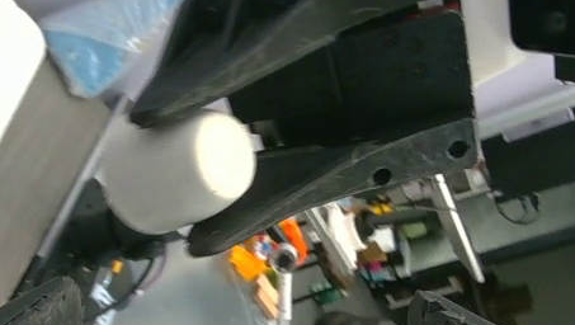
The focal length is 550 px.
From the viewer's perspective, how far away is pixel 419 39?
8.56 inches

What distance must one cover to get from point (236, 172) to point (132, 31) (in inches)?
24.80

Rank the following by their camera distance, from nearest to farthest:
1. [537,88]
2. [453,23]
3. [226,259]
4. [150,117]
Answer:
1. [150,117]
2. [453,23]
3. [537,88]
4. [226,259]

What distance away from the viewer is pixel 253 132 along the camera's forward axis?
0.25 meters

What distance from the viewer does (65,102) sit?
744 mm

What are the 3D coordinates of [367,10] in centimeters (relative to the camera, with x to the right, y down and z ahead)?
(2.7, -5.1, 19.6)

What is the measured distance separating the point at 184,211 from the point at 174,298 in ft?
2.21

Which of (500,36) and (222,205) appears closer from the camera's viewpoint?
(222,205)

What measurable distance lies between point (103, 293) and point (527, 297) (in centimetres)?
386.4

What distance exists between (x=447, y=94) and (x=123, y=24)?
61.3 cm

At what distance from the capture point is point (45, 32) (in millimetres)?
739

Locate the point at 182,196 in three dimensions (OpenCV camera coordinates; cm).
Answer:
(-3.3, 1.1, 17.0)

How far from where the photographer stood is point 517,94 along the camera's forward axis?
35.72 inches

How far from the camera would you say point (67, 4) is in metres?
0.79

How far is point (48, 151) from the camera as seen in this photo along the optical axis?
0.68m

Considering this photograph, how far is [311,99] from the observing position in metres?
0.23

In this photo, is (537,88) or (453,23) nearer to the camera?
(453,23)

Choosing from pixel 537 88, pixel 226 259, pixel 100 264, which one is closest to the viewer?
pixel 100 264

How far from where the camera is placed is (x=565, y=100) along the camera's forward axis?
0.91 meters

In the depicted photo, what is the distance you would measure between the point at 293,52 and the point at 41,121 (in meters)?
0.59

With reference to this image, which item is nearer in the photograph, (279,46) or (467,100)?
(279,46)

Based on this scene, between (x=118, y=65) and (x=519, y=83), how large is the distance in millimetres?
611

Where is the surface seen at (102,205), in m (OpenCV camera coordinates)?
(-0.243, 0.056, 0.701)
